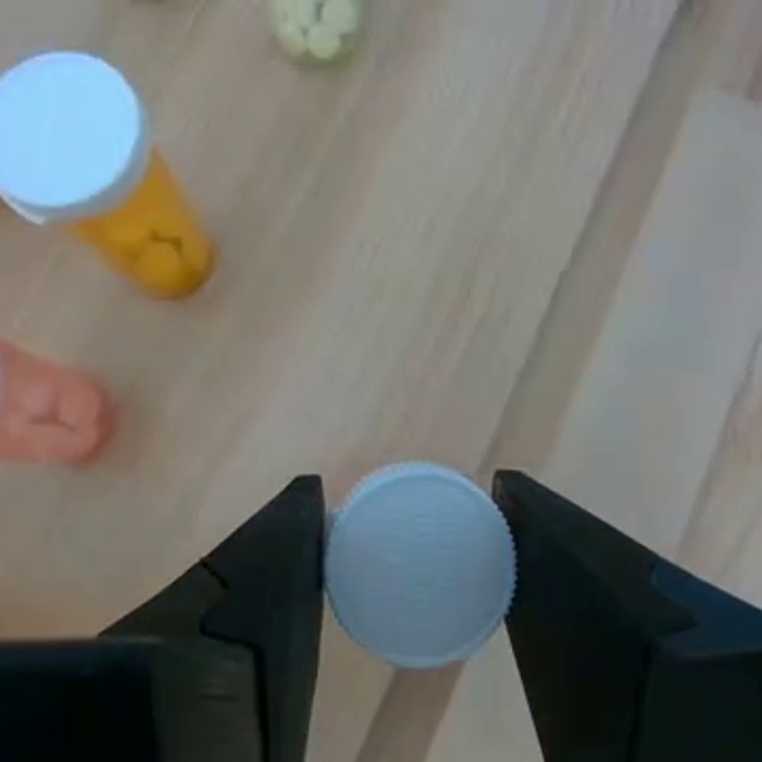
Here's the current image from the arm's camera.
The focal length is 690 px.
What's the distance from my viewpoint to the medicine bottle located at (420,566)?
9.0 centimeters
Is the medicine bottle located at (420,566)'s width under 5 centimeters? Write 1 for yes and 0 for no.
1
